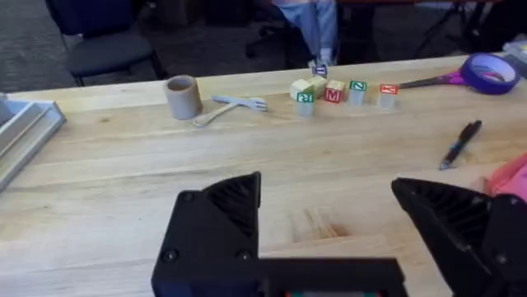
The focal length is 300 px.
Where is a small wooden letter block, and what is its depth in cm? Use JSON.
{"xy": [335, 86], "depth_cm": 54.5}
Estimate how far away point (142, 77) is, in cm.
217.5
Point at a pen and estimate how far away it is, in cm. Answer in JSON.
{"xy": [471, 130], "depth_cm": 47.9}
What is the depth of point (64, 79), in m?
2.302
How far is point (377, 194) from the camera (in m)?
0.414
